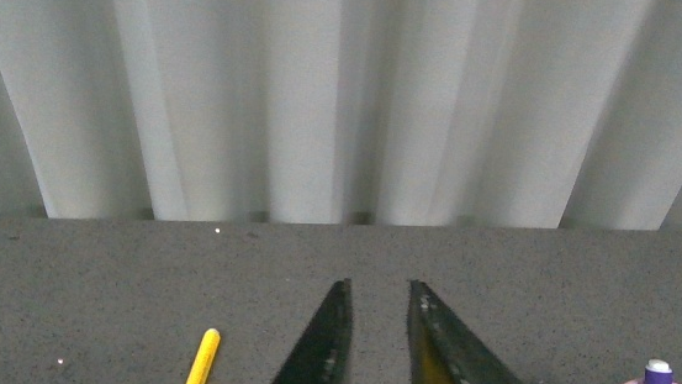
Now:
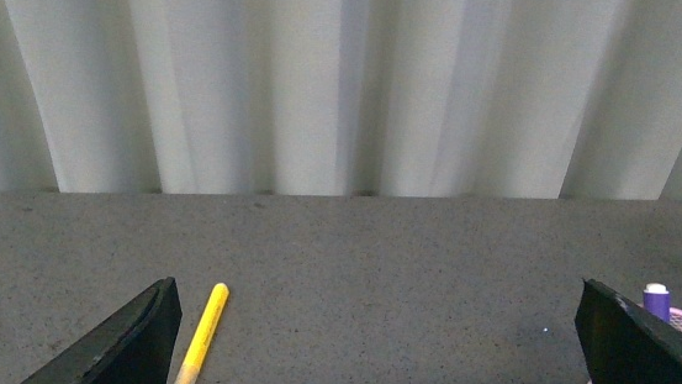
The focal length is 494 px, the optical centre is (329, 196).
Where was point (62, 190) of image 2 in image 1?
[49, 216]
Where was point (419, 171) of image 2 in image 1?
[417, 200]
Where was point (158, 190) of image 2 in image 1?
[149, 217]
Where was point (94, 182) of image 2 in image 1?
[82, 206]
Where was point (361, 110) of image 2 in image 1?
[359, 138]
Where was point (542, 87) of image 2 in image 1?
[545, 119]
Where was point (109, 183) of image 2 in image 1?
[98, 208]
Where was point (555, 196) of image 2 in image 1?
[555, 226]
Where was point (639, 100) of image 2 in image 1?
[644, 132]
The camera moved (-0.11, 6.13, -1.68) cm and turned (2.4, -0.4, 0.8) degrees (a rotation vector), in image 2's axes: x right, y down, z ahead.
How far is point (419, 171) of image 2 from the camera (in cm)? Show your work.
In image 1: (417, 200)
Lens distortion: small
Without the rotation = (417, 200) rotated by (-2.4, 0.4, -0.8) degrees = (421, 219)
Parallax in y = 219 − 171 = 48 px
Pixels from centre = 219 − 196 = 23 px
Depth = (focal length × move down − pixels from centre × move ahead) ÷ parallax = (494 × 6.13 − 23 × (-1.68)) ÷ 48 = (3028.22 − (-38.64)) ÷ 48 = 3066.86 ÷ 48 = 63.9 cm
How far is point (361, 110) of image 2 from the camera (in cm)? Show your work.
In image 1: (359, 138)
Lens distortion: small
Without the rotation = (359, 138) rotated by (-2.4, 0.4, -0.8) degrees = (362, 158)
Parallax in y = 158 − 110 = 48 px
Pixels from centre = 158 − 196 = -38 px
Depth = (focal length × move down − pixels from centre × move ahead) ÷ parallax = (494 × 6.13 − (-38) × (-1.68)) ÷ 48 = (3028.22 − 63.84) ÷ 48 = 2964.38 ÷ 48 = 61.8 cm
